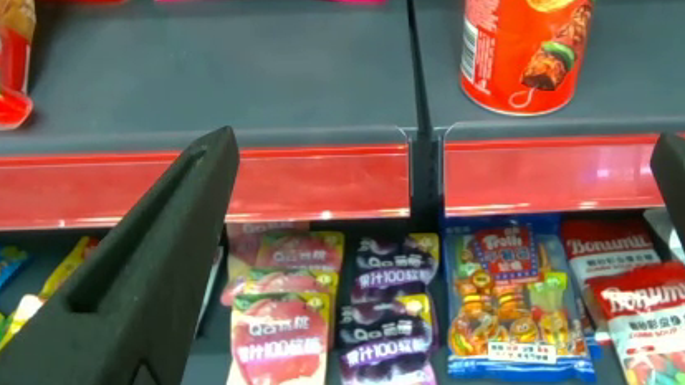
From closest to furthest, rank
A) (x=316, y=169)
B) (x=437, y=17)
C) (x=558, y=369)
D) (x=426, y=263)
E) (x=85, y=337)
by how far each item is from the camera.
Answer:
(x=85, y=337) → (x=316, y=169) → (x=437, y=17) → (x=558, y=369) → (x=426, y=263)

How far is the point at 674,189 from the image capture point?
4.21 inches

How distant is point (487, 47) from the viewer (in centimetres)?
26.4

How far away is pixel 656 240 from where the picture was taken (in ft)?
2.153

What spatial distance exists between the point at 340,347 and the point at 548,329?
0.236 meters

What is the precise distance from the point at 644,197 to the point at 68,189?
1.004 ft

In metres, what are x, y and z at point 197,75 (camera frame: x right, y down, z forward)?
(-0.085, -0.070, 0.334)

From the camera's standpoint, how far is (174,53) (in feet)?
1.170

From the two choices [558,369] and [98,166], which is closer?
[98,166]

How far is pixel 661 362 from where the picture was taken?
0.565 meters

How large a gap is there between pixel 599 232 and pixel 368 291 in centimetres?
31.0

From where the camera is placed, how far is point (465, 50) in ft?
0.928

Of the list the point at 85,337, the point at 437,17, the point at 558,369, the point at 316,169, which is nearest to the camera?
the point at 85,337

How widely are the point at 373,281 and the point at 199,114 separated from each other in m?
0.420

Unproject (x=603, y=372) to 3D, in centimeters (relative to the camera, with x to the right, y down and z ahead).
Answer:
(29.0, 20.1, 57.9)

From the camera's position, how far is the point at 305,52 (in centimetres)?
34.5

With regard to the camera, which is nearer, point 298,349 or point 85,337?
point 85,337

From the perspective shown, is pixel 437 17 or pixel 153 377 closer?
pixel 153 377

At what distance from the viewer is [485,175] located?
277mm

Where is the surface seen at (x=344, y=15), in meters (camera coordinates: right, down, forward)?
(0.003, -0.123, 0.375)

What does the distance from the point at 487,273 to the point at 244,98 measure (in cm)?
43.5

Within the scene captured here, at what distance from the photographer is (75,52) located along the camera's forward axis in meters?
0.367

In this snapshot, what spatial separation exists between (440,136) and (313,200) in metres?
0.074
